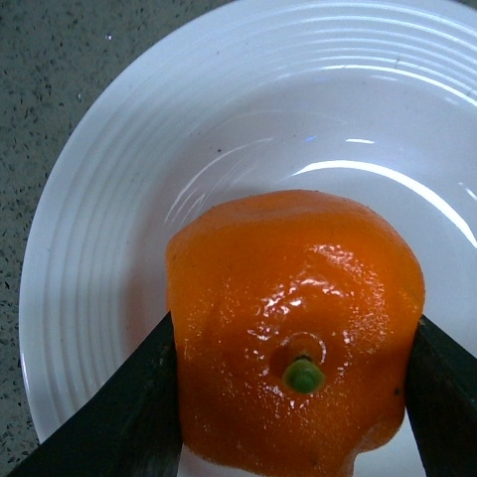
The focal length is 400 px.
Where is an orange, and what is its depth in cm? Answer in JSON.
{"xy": [284, 278], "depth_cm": 7.8}
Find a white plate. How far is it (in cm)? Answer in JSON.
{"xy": [416, 109], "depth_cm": 15.0}
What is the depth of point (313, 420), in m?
0.079
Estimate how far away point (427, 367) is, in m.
0.081
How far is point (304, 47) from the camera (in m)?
0.141
